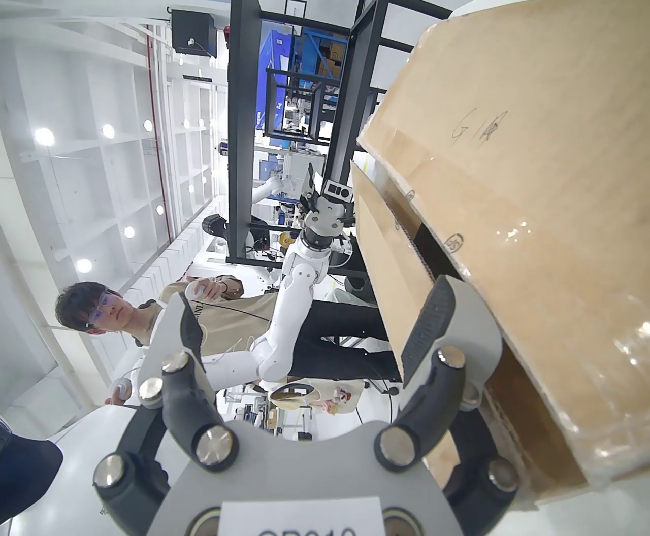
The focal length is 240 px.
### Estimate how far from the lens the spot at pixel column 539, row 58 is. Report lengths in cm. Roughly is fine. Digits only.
9

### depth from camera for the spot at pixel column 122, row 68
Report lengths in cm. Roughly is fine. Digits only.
343

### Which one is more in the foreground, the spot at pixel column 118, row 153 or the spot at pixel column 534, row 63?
spot at pixel column 534, row 63

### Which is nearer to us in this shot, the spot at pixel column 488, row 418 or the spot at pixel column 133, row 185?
spot at pixel column 488, row 418

